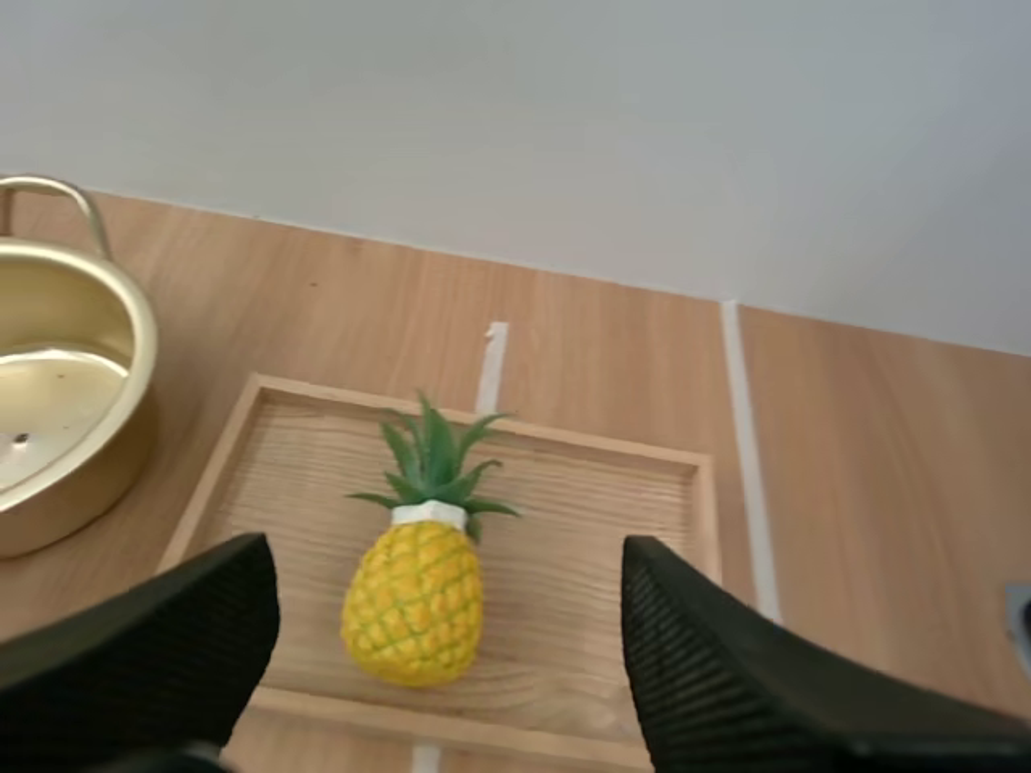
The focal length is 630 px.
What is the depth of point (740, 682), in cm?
6.7
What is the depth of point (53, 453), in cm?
31.6
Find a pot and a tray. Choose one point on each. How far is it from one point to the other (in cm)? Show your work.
Pot: at (76, 321), depth ≈ 33.3 cm
Tray: at (545, 691), depth ≈ 28.0 cm
Difference across the image ≈ 30.5 cm
Depth difference = 33.3 − 28.0 = 5.3 cm
Straight-line distance = √(difference across the image² + depth difference²) = √(30.5² + 5.3²) = 31.0 cm
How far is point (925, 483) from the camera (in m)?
0.382
